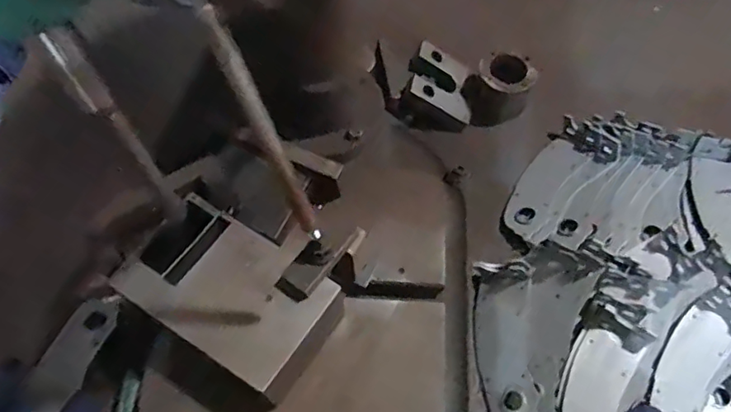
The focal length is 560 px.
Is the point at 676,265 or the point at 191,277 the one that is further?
the point at 676,265

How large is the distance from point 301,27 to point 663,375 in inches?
20.74

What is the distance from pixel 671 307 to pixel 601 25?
0.487 m

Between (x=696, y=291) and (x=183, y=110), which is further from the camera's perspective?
(x=183, y=110)

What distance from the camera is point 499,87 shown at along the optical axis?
742 mm

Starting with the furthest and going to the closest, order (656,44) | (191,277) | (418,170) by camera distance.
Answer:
(656,44) > (418,170) > (191,277)

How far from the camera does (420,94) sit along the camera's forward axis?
0.750m

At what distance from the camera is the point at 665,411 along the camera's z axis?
0.555 meters

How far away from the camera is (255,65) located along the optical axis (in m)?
0.568

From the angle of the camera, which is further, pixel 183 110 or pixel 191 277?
pixel 183 110

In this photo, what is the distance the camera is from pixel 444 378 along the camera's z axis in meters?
0.546

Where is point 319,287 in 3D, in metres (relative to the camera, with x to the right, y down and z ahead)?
(-0.041, 0.076, 0.509)

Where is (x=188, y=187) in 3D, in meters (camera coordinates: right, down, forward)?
(-0.171, -0.017, 0.558)

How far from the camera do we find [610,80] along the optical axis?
2.792ft

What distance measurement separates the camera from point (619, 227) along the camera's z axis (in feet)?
2.179

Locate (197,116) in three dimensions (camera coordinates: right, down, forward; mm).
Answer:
(-240, -126, 835)

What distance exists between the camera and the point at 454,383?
1.830 feet

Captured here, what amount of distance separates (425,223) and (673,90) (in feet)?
1.564

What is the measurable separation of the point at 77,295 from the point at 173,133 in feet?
0.886

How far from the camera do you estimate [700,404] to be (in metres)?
0.557

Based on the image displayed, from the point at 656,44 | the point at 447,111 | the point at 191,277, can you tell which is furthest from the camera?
the point at 656,44

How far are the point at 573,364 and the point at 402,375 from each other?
19.0 centimetres

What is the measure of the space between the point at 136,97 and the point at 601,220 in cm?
62.8
